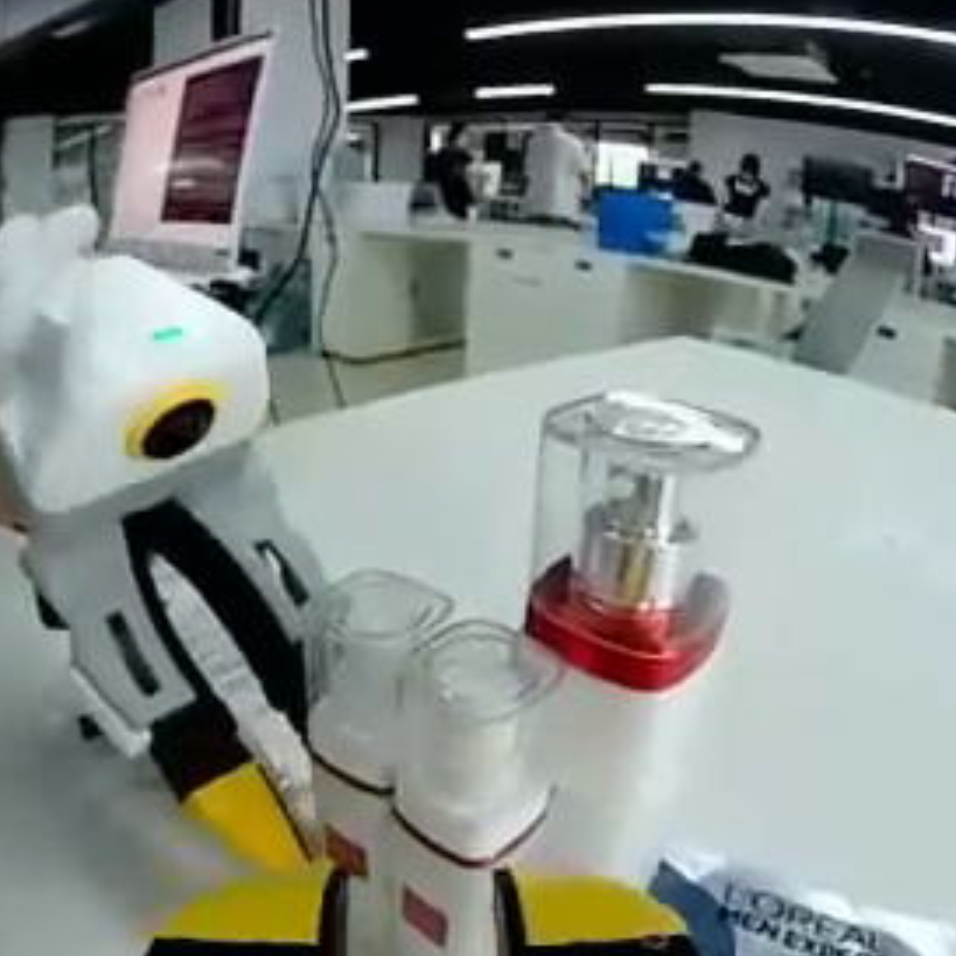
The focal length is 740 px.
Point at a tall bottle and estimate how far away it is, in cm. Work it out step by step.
Location: (625, 600)
Edge pixels: (525, 618), (715, 650)
Apparent size = √((715 − 525)² + (650 − 618)²) = 193 px
True size ≈ 4.0 cm
Depth = focal length × true size / apparent size = 740 × 4.0 / 193 = 15.3 cm
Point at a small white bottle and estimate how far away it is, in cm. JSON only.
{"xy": [470, 768], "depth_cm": 14.1}
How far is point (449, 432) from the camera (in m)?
0.645
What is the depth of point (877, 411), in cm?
80.8
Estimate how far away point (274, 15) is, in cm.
346.0
